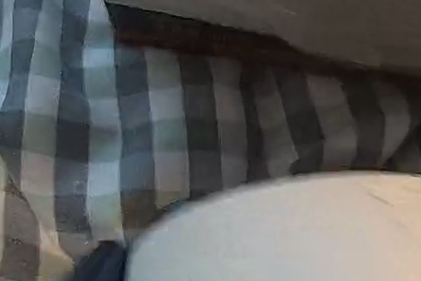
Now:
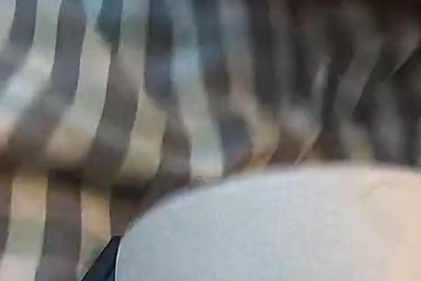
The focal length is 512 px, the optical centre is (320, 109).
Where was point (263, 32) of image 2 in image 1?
[206, 123]
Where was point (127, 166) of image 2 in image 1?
out of view
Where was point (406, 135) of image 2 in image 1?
hidden
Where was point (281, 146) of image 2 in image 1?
out of view
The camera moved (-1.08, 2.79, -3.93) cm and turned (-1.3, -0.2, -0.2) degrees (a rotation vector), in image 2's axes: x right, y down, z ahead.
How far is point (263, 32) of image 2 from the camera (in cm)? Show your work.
In image 1: (206, 123)
Lens distortion: small
With the camera's turn undone = (206, 123) rotated by (1.3, 0.2, 0.2) degrees = (208, 111)
Parallax in y = 111 - 32 = 79 px
Pixels from centre = 111 - 109 = 2 px
Depth = (focal length * move down - pixels from centre * move ahead) / parallax = (512 * 2.79 - 2 * (-3.93)) / 79 = (1428.48 - (-7.86)) / 79 = 1436.34 / 79 = 18.2 cm
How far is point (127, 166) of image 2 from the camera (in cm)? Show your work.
In image 1: out of view, so can't triangulate
Depth by eye ≈ 12.6 cm
